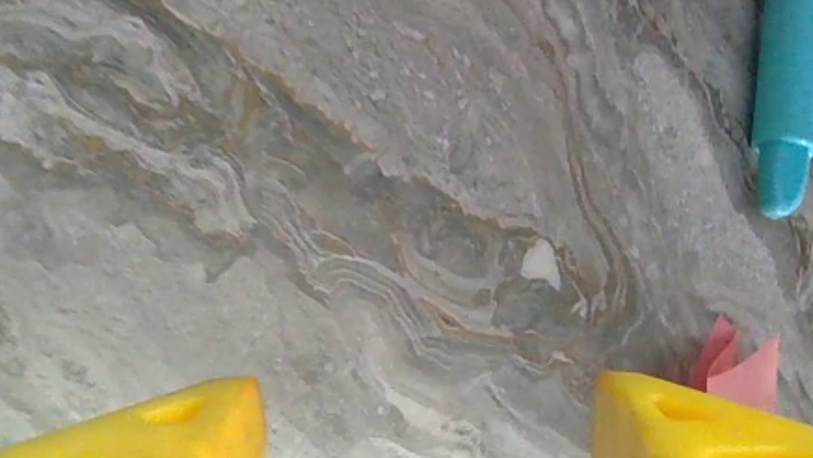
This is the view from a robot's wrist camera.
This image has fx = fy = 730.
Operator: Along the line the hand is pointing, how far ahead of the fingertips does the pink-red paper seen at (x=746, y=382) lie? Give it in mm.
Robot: 183 mm
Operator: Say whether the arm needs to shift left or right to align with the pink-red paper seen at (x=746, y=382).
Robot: right
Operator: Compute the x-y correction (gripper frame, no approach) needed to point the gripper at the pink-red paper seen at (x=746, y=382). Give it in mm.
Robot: right 148 mm; down 169 mm
